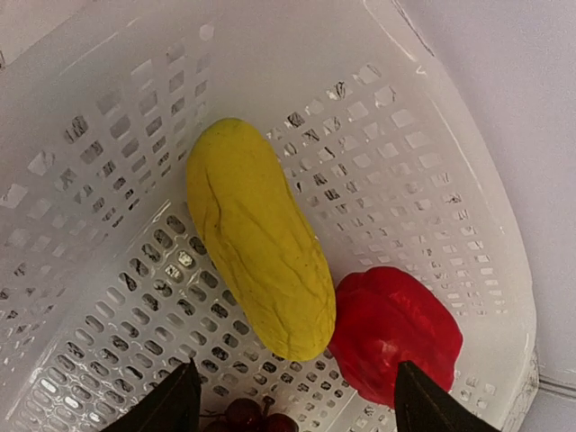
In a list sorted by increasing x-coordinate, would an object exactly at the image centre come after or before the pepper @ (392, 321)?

before

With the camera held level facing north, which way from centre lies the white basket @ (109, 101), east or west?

west

